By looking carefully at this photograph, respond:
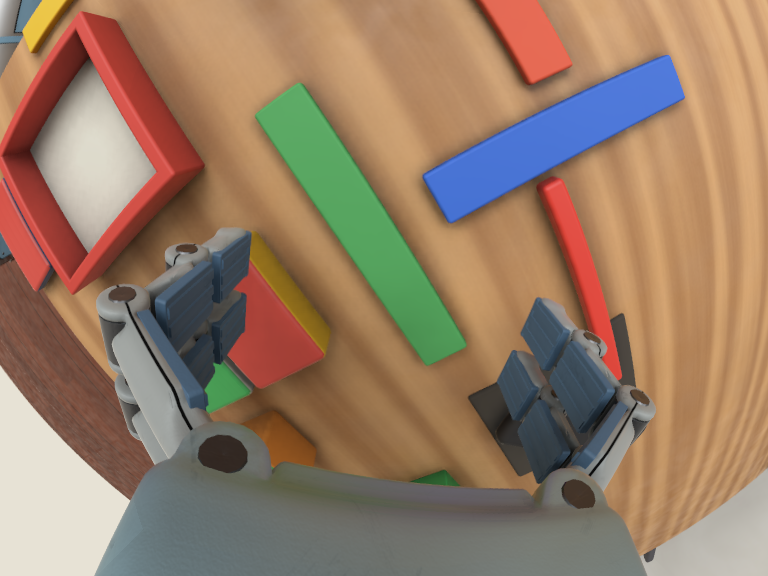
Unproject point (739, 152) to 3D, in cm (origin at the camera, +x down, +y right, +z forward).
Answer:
(-10.1, 26.6, 15.7)

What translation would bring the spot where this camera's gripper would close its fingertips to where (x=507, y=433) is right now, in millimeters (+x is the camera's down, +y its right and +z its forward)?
(95, 89, 88)

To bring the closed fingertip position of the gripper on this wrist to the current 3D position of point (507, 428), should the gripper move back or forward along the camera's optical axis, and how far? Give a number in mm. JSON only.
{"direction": "forward", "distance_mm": 87}

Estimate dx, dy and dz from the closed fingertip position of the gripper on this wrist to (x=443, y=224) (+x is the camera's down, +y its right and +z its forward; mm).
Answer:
(-46, 31, 43)

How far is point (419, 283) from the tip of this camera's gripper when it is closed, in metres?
0.055

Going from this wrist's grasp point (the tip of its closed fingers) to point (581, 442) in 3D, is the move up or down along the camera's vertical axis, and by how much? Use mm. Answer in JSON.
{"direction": "down", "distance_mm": 115}

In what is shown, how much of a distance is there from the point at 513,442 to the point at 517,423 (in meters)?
0.020

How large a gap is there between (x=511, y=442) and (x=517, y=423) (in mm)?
20

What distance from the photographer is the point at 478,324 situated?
21.8 centimetres

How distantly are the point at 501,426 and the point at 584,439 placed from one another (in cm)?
7.8

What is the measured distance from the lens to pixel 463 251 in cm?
19.8

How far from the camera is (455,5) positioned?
0.460ft

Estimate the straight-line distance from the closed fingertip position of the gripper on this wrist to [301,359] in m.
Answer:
0.072

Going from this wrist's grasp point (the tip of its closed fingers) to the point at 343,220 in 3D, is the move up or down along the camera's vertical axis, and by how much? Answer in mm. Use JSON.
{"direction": "up", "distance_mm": 46}

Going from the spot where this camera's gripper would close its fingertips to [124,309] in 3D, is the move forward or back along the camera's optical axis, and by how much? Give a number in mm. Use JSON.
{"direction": "back", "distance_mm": 80}

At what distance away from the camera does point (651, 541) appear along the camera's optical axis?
1.434 feet

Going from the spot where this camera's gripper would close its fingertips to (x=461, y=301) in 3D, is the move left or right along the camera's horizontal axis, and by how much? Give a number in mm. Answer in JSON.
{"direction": "right", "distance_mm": 45}

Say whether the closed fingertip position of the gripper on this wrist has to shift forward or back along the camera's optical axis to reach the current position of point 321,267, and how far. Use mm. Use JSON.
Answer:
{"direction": "forward", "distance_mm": 55}

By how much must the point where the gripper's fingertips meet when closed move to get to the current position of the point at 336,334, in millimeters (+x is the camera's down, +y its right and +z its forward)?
(18, -31, 74)

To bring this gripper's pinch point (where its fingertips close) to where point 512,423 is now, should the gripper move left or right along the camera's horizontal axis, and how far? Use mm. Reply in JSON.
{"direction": "right", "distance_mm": 91}
